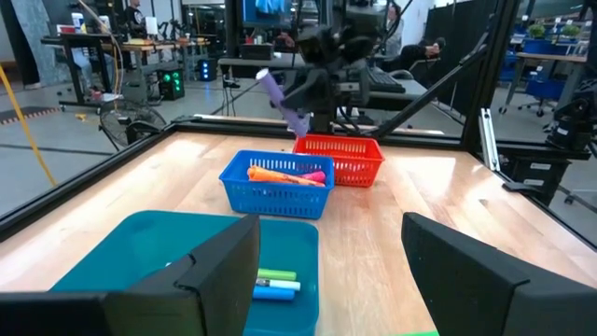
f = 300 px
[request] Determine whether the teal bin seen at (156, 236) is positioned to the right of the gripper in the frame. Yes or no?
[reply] No
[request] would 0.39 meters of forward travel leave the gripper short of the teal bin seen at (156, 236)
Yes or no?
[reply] No
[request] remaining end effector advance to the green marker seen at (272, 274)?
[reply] In the gripper's forward direction, the gap from the tips to the green marker seen at (272, 274) measures 14.1 centimeters.
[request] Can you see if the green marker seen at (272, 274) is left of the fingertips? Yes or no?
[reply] Yes
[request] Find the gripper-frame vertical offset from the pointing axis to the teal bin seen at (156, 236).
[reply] The up/down move of the end effector in its own frame that lines it up with the teal bin seen at (156, 236) is 11.0 centimeters down.
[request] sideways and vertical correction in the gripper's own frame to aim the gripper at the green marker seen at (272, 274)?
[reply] The in-plane displacement from the gripper axis to the green marker seen at (272, 274) amounts to 3.8 centimeters to the left and 13.7 centimeters down.
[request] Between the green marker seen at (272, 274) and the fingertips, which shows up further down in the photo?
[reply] In the photo, the green marker seen at (272, 274) appears further down.
